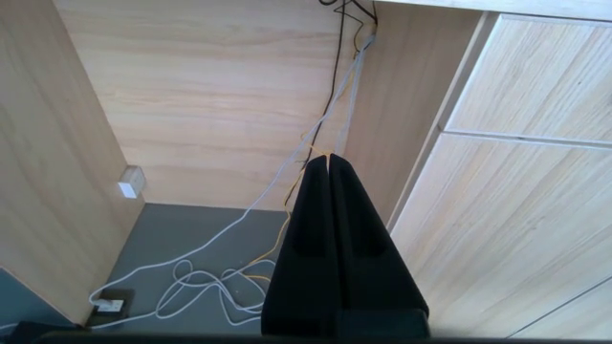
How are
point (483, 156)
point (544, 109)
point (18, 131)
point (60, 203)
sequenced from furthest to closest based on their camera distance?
1. point (60, 203)
2. point (18, 131)
3. point (483, 156)
4. point (544, 109)

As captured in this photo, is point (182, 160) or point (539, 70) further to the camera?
point (182, 160)

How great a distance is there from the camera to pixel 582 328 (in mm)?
775

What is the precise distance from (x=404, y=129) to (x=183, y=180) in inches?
35.74

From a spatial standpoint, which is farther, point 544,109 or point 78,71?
point 78,71

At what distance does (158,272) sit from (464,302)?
92.6 cm

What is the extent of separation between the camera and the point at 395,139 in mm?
515

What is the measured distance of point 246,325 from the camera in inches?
39.25

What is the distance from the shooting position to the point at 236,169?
1111 millimetres

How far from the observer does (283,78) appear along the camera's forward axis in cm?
85.4

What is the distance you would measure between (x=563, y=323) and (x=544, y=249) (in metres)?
0.367

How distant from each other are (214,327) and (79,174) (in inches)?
23.21

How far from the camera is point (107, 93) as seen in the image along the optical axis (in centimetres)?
91.4

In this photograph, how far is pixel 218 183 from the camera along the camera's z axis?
1171 mm

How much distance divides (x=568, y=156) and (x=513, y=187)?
0.069 meters

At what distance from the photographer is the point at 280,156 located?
1.055 metres

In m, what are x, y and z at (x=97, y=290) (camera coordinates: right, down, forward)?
(-0.660, 0.345, 1.016)

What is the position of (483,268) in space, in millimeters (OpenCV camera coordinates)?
(315, 157, 585)

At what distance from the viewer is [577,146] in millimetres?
377

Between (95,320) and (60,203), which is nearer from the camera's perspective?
(60,203)

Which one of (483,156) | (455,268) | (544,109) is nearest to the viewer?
(544,109)

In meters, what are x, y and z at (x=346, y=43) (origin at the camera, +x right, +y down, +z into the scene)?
(0.092, -0.326, 0.766)

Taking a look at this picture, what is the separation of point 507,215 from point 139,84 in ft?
3.008
